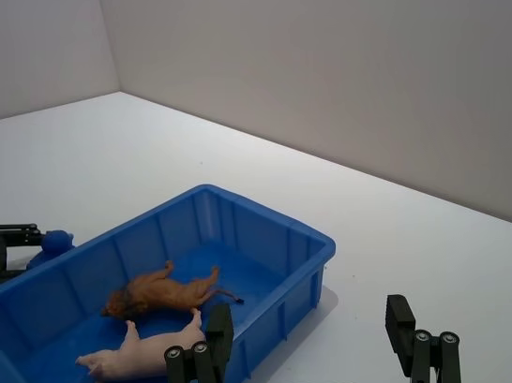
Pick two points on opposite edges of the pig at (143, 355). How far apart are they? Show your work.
Physical size ≈ 4.7 cm
Opposite edges: (133, 321), (150, 377)
Size in pixels = √((150 − 133)² + (377 − 321)²) = 59 px
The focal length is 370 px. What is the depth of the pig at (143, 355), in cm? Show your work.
Distance from the camera = focal length × physical size ÷ size in pixels = 370 × 4.7 ÷ 59 = 29.5 cm
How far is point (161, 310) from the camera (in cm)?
35.1
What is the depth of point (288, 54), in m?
0.590
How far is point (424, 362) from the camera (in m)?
0.136
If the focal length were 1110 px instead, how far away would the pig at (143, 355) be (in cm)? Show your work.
Distance from the camera = focal length × physical size ÷ size in pixels = 1110 × 4.7 ÷ 59 = 88.4 cm
